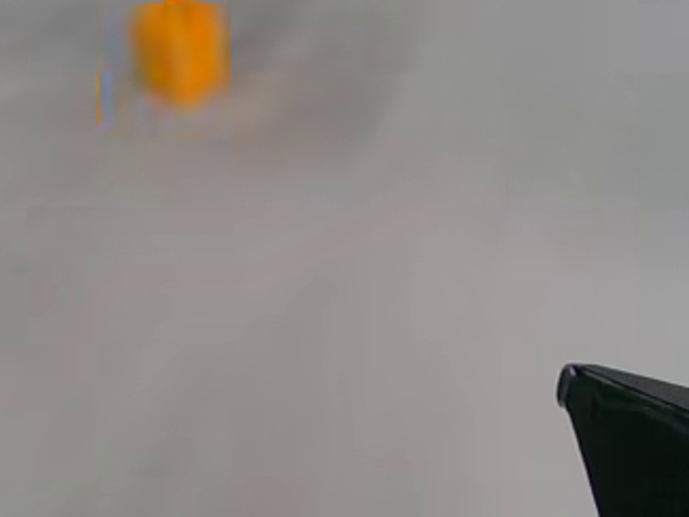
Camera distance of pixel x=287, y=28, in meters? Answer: around 0.455 m
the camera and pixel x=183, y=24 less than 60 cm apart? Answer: yes
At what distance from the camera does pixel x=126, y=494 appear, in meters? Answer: around 0.236 m
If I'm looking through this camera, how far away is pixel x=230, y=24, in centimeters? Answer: around 46.0 cm
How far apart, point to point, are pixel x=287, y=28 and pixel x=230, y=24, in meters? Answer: around 0.032 m
